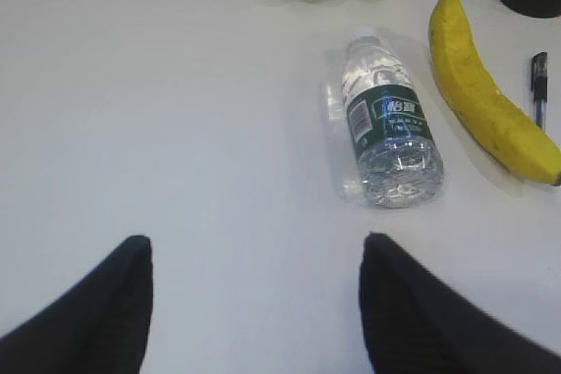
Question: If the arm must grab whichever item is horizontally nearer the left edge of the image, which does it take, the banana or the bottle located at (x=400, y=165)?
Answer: the bottle

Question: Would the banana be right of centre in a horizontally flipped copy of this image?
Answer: no

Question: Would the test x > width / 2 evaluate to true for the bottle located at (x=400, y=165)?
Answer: yes

